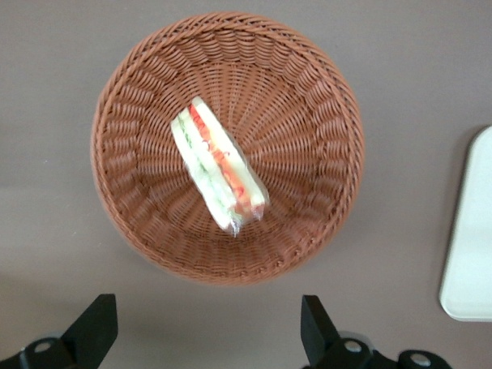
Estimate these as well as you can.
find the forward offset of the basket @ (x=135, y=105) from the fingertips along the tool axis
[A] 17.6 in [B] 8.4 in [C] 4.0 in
[B] 8.4 in
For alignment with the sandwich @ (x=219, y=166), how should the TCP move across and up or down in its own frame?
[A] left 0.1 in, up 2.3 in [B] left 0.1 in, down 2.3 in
[A] left 0.1 in, up 2.3 in
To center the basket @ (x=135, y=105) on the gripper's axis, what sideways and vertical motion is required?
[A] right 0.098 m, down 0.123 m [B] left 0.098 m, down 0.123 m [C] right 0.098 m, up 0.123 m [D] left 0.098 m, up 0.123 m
[D] left 0.098 m, up 0.123 m
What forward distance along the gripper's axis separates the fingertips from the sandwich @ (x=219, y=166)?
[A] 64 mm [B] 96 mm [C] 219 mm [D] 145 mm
[D] 145 mm
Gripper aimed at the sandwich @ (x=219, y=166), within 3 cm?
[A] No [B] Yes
[A] No
